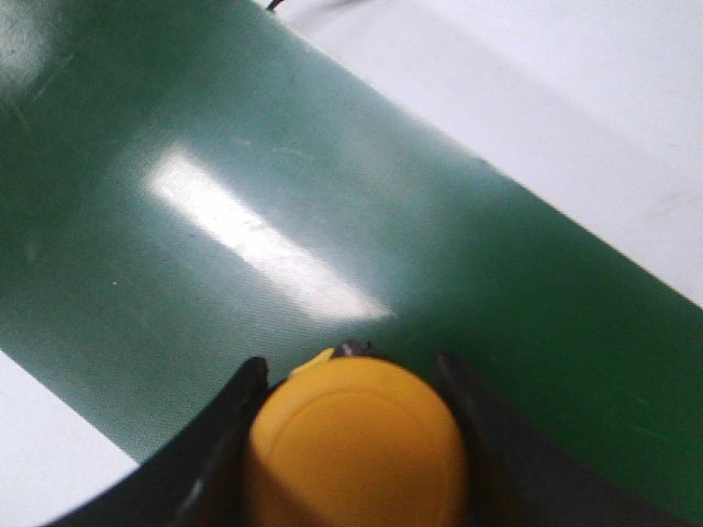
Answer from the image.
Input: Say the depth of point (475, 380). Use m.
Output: 0.099
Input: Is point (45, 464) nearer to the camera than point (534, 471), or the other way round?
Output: point (534, 471)
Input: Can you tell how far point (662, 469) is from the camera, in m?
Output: 0.164
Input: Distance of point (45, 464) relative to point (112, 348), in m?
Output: 0.108
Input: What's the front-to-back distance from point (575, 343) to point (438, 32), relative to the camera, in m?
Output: 0.093
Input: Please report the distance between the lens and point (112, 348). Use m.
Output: 0.176
